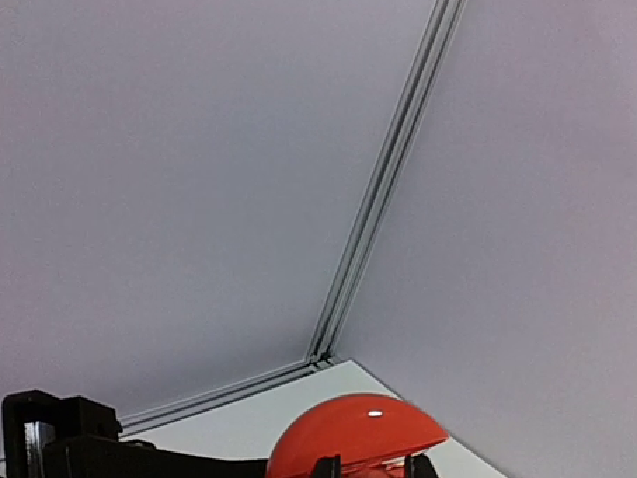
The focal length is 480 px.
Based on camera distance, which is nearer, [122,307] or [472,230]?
[122,307]

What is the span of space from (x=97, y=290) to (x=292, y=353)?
423 millimetres

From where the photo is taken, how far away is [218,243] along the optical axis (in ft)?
1.956

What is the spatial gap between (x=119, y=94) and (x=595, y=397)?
676 mm

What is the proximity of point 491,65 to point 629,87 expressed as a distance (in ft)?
0.673

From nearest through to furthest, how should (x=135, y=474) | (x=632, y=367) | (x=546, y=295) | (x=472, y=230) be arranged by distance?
(x=135, y=474)
(x=632, y=367)
(x=546, y=295)
(x=472, y=230)

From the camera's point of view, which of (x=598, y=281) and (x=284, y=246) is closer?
(x=598, y=281)

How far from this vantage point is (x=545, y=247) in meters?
0.596

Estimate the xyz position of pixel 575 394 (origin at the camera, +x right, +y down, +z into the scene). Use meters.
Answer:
(0.349, 0.218, 0.569)

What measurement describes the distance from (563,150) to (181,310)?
1.786 feet

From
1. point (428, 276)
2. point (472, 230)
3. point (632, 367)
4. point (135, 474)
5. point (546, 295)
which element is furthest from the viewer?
point (428, 276)

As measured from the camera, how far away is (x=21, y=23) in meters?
0.317

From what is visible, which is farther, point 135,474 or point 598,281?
point 598,281

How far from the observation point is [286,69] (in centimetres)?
54.0

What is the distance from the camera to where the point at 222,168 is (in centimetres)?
54.8

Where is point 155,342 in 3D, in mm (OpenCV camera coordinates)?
(-214, 135, 593)

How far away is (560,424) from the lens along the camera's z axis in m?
0.584

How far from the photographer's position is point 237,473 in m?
0.124

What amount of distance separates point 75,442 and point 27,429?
0.024 m

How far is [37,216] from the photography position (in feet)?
1.342

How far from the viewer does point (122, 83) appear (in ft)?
1.352

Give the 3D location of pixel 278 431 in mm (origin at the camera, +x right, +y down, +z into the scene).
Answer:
(-59, 265, 628)

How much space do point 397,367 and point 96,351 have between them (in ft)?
1.569
